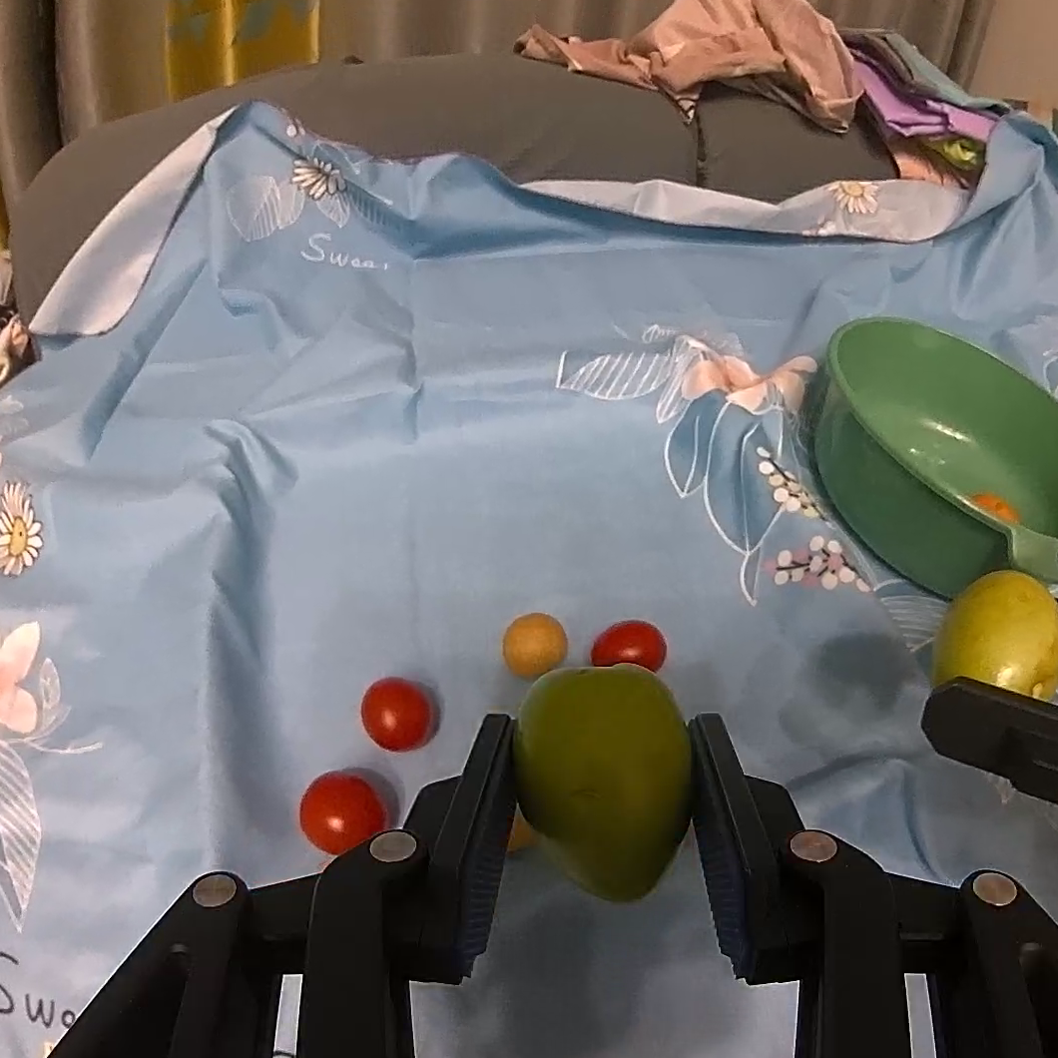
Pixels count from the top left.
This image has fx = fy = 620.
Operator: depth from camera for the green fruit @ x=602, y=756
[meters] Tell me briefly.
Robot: Measured from the camera, the green fruit @ x=602, y=756 is 0.097 metres away.
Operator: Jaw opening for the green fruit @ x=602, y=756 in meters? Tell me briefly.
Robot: Side to side, the width of the green fruit @ x=602, y=756 is about 0.030 metres.
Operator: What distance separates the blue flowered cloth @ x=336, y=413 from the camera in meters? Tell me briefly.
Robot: Relative to the camera, the blue flowered cloth @ x=336, y=413 sits at a depth of 0.312 metres.
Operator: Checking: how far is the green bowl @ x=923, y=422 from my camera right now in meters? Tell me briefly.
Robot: The estimated depth of the green bowl @ x=923, y=422 from the camera is 0.393 metres.
